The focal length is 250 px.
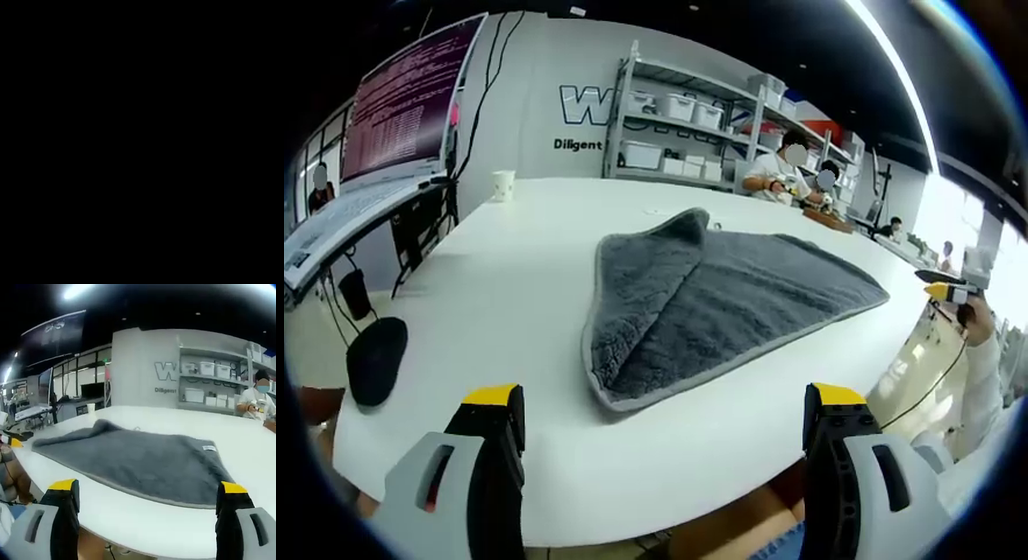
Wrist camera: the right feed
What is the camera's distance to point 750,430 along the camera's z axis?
14.5 cm

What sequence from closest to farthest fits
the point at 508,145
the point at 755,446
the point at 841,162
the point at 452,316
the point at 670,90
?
the point at 755,446
the point at 452,316
the point at 508,145
the point at 670,90
the point at 841,162

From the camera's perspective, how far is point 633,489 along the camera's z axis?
0.10 metres

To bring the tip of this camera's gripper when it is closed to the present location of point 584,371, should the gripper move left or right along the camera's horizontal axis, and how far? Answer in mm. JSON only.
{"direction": "left", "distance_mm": 56}

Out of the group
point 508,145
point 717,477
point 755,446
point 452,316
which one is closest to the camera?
point 717,477

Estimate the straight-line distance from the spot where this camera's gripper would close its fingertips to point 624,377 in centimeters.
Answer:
5.5

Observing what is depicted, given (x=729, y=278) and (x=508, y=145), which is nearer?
(x=729, y=278)

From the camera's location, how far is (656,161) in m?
2.39

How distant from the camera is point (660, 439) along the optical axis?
13.5 centimetres

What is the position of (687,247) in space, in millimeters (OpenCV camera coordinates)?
(43, -49, 386)

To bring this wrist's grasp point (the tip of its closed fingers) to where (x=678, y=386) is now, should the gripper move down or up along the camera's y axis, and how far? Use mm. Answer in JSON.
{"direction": "down", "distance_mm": 31}

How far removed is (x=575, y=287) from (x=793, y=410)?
25.6 cm

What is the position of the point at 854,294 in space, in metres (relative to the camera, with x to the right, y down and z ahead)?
(0.379, 0.030, 0.373)

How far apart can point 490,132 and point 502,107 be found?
0.961ft

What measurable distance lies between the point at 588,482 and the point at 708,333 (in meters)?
0.17

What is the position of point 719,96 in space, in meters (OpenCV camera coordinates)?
(0.725, -2.263, 2.379)

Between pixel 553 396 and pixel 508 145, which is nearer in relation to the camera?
pixel 553 396

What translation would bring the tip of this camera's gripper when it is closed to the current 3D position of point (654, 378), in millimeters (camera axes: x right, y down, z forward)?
(-2, 23, 50)

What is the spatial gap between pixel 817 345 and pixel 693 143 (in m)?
3.11

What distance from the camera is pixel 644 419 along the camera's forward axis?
0.483 ft

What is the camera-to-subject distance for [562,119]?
2.08 m

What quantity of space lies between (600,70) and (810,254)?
2813 mm

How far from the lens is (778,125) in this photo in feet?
9.37

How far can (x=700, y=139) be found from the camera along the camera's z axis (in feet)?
9.07

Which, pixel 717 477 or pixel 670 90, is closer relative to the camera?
pixel 717 477

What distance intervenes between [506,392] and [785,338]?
25.6 cm

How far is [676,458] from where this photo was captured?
123mm
